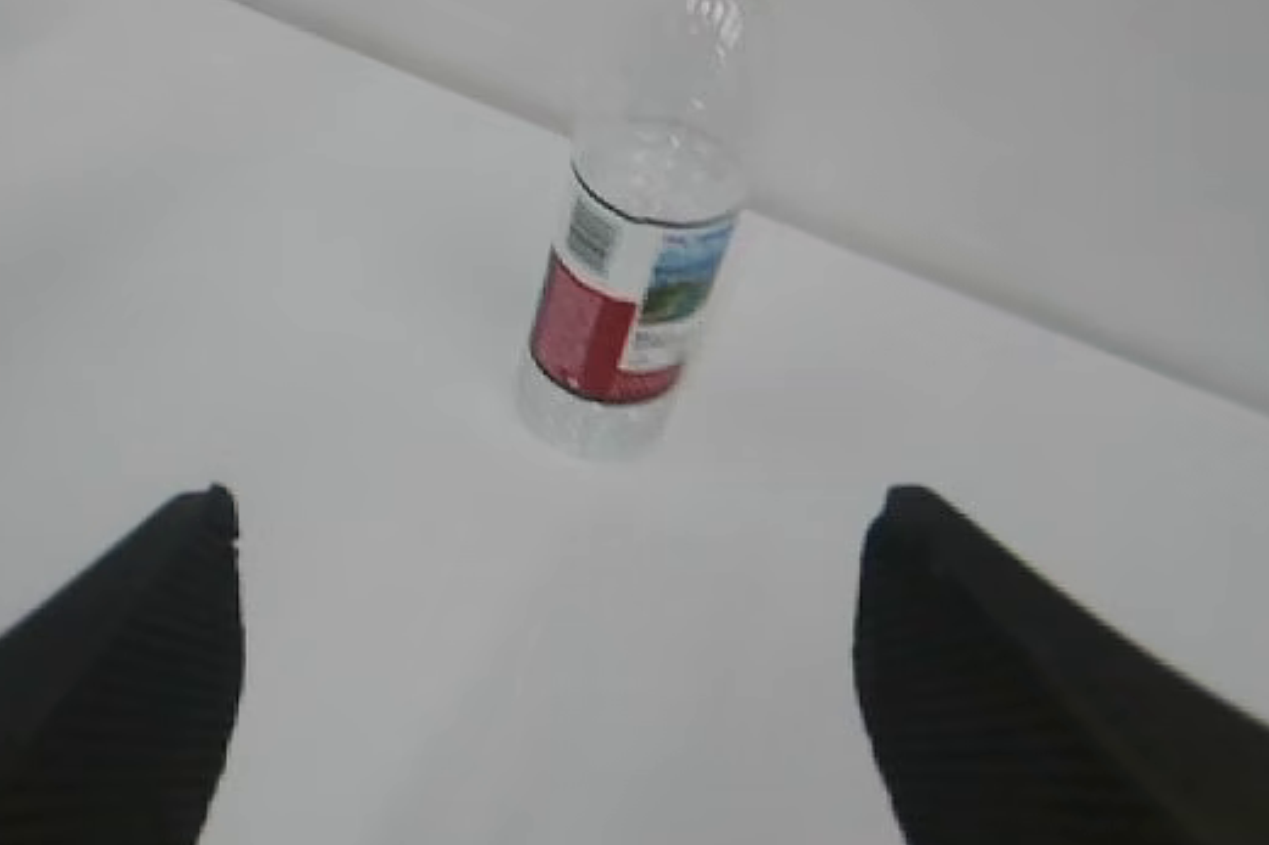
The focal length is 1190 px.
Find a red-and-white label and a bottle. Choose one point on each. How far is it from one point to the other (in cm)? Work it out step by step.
Red-and-white label: at (629, 283), depth ≈ 41.1 cm
Bottle: at (656, 198), depth ≈ 39.4 cm
Gap in the image plane ≈ 2.9 cm
Depth gap = 41.1 − 39.4 = 1.7 cm
Distance = √(gap in the image plane² + depth gap²) = √(2.9² + 1.7²) = 3.4 cm
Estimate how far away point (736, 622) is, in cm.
42.0
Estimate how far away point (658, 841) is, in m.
0.357
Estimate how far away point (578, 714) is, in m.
0.384
